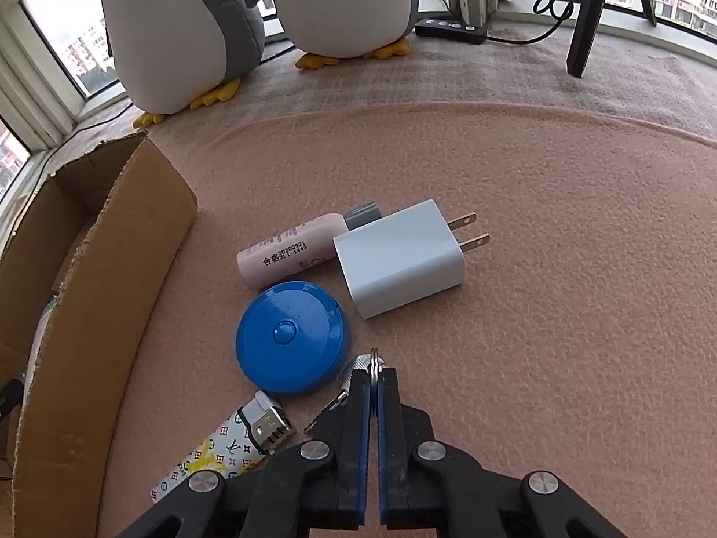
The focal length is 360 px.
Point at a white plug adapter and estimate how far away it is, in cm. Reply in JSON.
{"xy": [401, 261], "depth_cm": 13.8}
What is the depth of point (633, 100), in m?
0.19
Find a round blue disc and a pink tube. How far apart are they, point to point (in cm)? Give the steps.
Round blue disc: pixel (291, 337), depth ≈ 14.2 cm
Pink tube: pixel (291, 255), depth ≈ 15.9 cm
Gap in the image plane ≈ 3.4 cm
Depth gap = 15.9 − 14.2 = 1.7 cm
Straight-line distance = √(gap in the image plane² + depth gap²) = √(3.4² + 1.7²) = 3.8 cm
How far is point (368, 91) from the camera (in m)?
0.24
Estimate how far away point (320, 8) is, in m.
0.23
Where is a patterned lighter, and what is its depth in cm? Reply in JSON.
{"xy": [227, 450], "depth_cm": 12.7}
